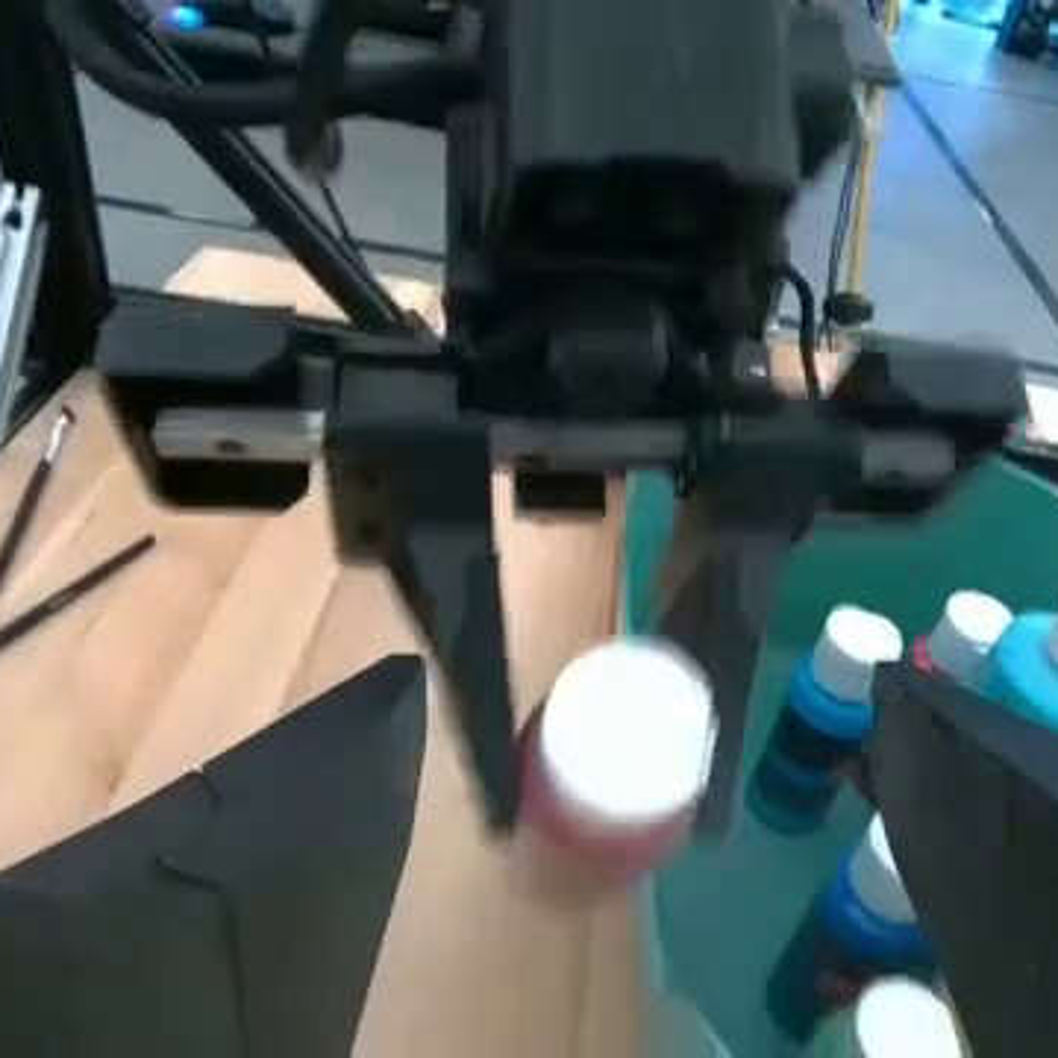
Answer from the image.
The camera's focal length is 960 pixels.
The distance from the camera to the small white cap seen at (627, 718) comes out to 6 inches.
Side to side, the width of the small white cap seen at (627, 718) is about 1 inch.
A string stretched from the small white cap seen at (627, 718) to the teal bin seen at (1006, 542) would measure 13 inches.
